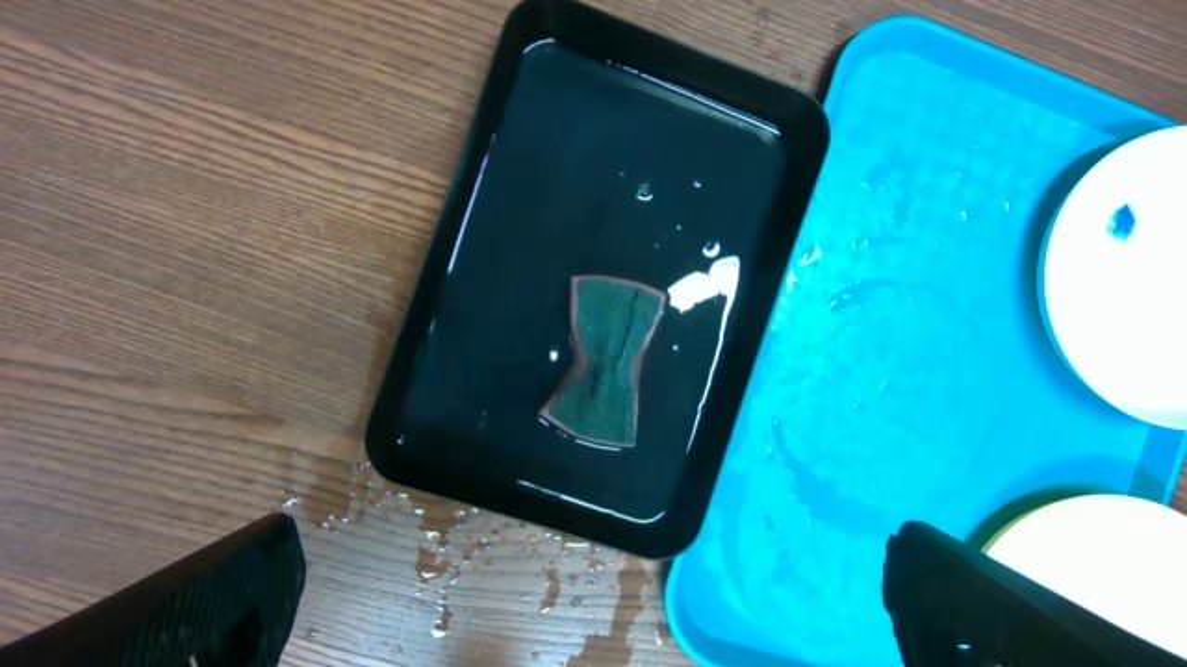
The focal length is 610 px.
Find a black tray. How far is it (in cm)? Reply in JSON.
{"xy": [644, 151], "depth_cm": 35.6}
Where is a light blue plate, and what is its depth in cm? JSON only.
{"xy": [920, 417], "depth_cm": 38.0}
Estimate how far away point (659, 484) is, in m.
0.36
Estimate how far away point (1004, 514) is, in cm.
38.6
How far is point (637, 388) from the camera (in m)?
0.35
